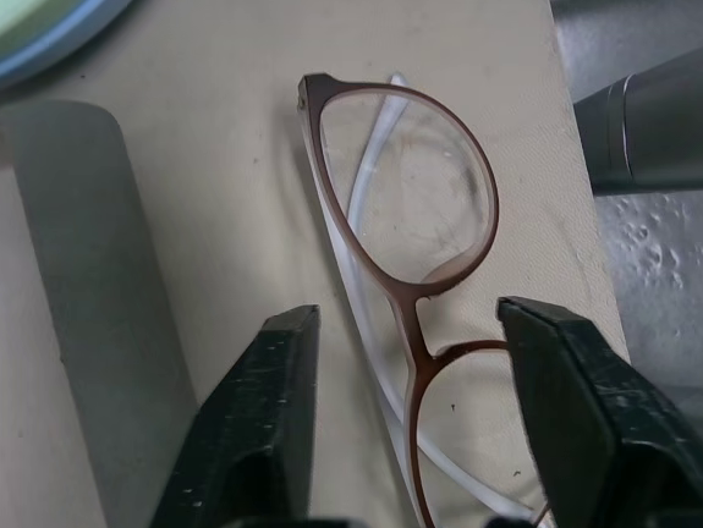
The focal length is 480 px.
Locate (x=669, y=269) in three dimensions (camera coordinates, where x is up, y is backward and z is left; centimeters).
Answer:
(-0.9, -77.8, -52.6)

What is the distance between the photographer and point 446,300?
5.34 inches

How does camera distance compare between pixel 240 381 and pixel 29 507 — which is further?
pixel 29 507

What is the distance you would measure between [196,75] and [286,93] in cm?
2.7

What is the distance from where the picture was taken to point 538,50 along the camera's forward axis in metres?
0.132

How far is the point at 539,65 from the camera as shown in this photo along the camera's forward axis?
13.3 centimetres

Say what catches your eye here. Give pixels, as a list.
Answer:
- thin brown-framed glasses (399, 231)

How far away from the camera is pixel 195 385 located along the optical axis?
5.45 inches

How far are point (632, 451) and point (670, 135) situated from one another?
1.098 ft

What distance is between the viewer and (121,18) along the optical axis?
13.9 centimetres

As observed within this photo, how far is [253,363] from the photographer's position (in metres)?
0.076

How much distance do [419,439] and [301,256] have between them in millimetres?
63

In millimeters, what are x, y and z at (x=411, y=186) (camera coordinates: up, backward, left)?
(22, -137, -17)

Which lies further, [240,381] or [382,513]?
[382,513]

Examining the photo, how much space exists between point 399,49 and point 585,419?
11.0 centimetres

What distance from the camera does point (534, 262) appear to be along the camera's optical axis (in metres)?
0.135

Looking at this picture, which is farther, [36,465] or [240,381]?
[36,465]

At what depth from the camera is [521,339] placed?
0.101 metres
